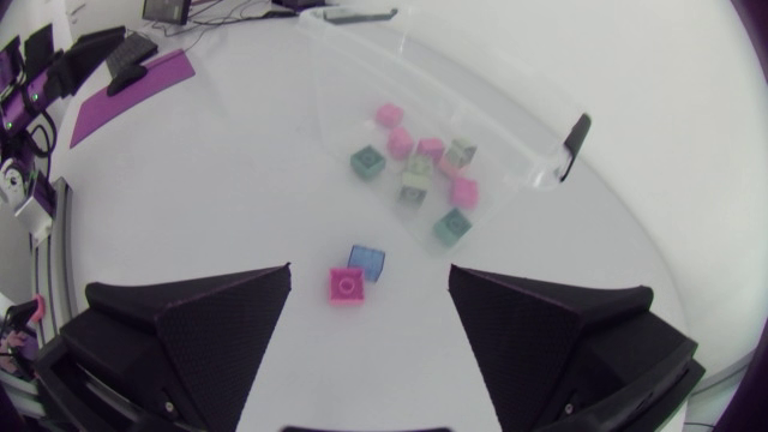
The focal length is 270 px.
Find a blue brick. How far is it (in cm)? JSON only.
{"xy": [366, 258], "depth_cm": 24.6}
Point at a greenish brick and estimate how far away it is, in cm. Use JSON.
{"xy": [369, 162], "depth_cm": 30.3}
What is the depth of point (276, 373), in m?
0.195
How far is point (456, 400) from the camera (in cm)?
20.0
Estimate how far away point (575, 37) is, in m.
0.362
